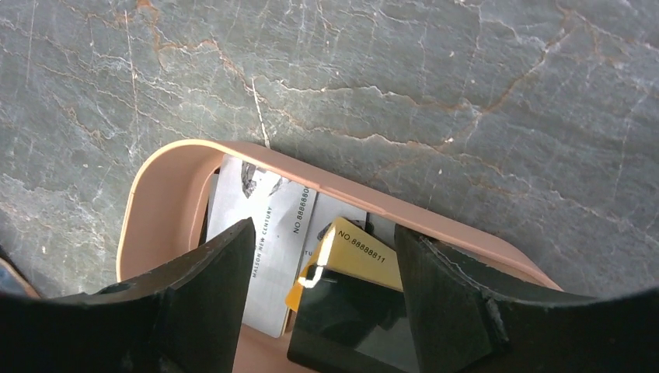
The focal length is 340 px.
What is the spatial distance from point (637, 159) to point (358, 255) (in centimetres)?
11.7

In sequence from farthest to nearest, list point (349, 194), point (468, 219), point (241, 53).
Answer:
point (241, 53) > point (468, 219) > point (349, 194)

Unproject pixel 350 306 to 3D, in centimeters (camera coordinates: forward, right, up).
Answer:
(15.4, 1.1, -5.4)

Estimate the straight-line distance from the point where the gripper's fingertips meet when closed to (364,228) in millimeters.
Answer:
20

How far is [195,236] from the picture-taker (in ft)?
0.607

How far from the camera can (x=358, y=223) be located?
0.156 metres

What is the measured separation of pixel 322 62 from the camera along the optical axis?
0.161 meters

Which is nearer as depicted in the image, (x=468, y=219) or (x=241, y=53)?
(x=468, y=219)

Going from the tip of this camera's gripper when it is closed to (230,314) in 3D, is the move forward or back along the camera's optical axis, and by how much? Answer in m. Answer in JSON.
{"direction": "back", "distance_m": 0.038}

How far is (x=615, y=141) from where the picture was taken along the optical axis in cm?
13.2

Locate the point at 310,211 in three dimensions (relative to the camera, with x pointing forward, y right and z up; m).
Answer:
(0.162, -0.008, -0.012)

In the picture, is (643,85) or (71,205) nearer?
(643,85)

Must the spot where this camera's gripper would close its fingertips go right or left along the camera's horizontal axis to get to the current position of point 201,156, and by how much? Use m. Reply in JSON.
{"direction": "left", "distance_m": 0.060}

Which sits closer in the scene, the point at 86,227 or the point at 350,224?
the point at 350,224

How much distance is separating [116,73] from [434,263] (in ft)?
0.671

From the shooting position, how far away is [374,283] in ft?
0.494

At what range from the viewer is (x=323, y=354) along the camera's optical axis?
159 mm

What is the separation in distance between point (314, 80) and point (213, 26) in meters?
0.063

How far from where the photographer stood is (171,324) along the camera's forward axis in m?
0.070

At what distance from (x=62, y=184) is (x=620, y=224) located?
1.005 feet

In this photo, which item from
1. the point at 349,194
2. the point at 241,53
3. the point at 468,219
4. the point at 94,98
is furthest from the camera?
the point at 94,98

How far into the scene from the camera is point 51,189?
8.79 inches

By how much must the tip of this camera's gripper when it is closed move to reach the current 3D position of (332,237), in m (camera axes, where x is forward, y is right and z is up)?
(0.004, 0.004, -0.006)

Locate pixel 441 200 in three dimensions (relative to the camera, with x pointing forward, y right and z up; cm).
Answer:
(15.3, 5.2, -0.6)

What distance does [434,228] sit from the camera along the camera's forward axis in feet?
0.405

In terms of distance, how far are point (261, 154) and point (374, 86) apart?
6.1cm

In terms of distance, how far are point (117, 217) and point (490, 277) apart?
21.4 centimetres
